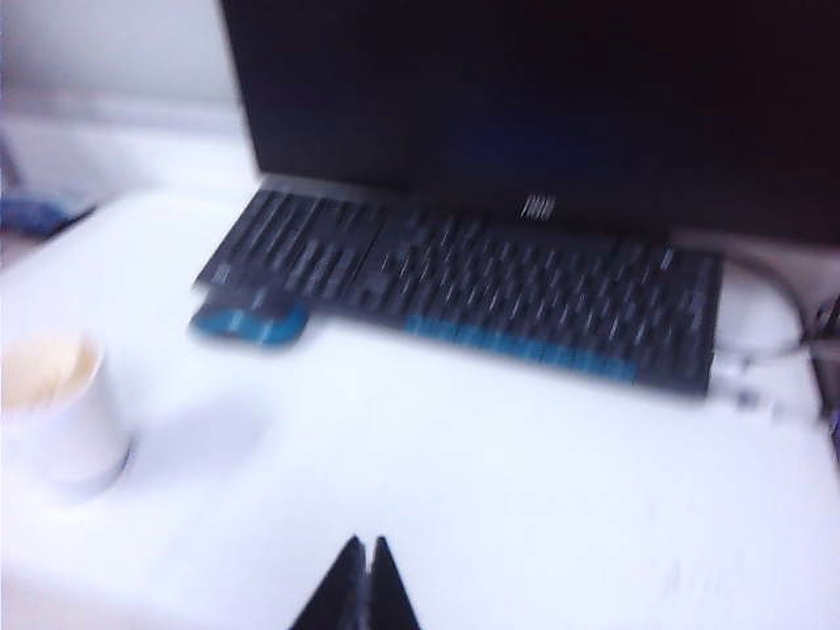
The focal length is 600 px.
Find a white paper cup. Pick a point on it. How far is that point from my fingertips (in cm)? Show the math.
Where the fingertips would meet: pixel (371, 545), depth ≈ 9.6 cm
White paper cup: pixel (66, 433), depth ≈ 33.4 cm
Forward = object depth - fingertip depth = 33.4 - 9.6 = 23.8 cm
Right of the fingertips ≈ -19.2 cm
Down from the fingertips ≈ 3.0 cm
Straight-line distance = sqrt(forward^2 + right^2 + down^2) = sqrt(23.8^2 + (-19.2)^2 + 3.0^2) = 30.7 cm
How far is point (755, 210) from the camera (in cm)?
43.3
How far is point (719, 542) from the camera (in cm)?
34.1
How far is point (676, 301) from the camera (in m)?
0.460
